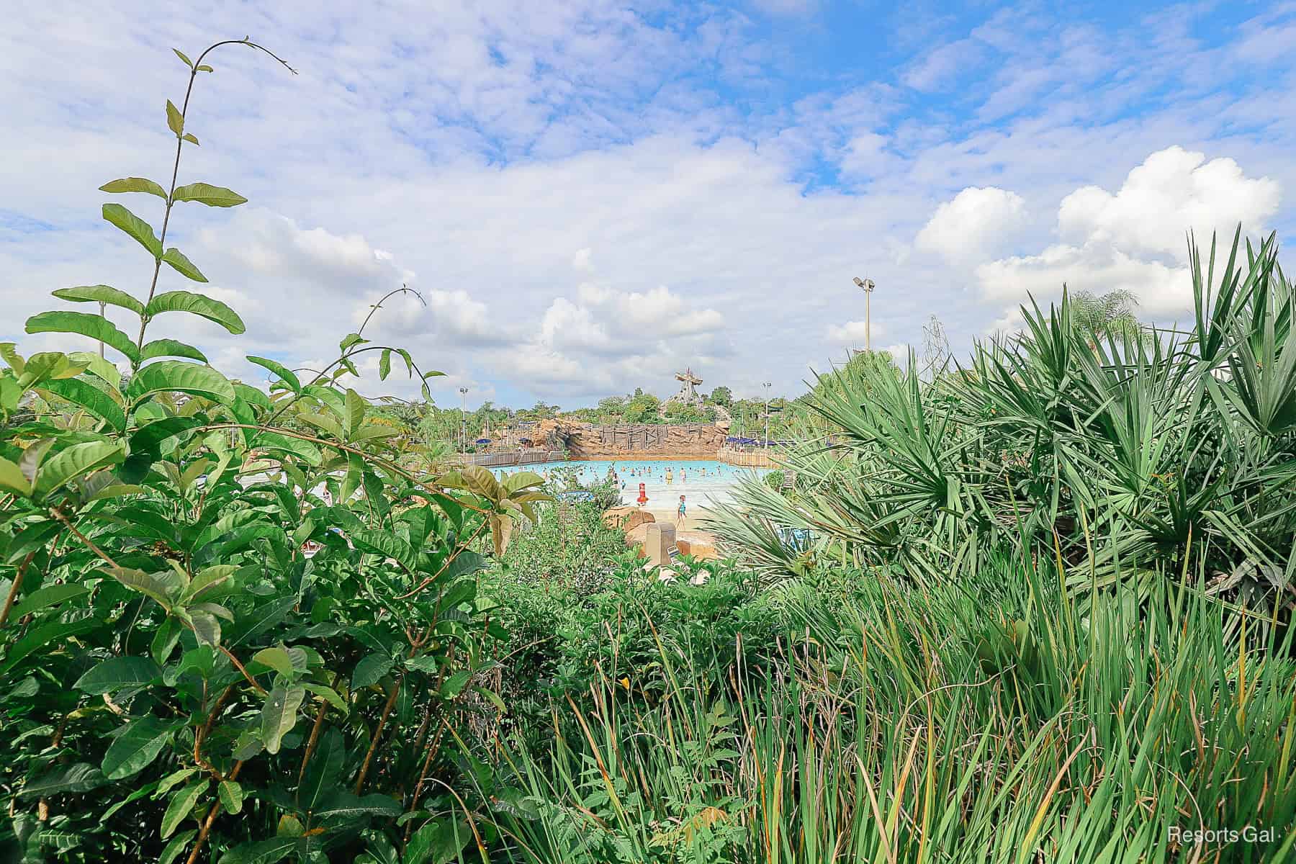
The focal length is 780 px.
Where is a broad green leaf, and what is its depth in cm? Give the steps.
Location: (83, 328)
Endpoints: (32, 316), (134, 343)
Size in pixels = sqrt((134 - 32)**2 + (343 - 316)**2) = 106 px
Physical size ~ 11.0 cm
Distance from the camera = focal length * physical size / size in pixels = 780 * 11.0 / 106 = 80.9 cm
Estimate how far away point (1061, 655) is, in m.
0.884
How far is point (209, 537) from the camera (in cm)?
82.0
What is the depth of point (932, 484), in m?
1.041
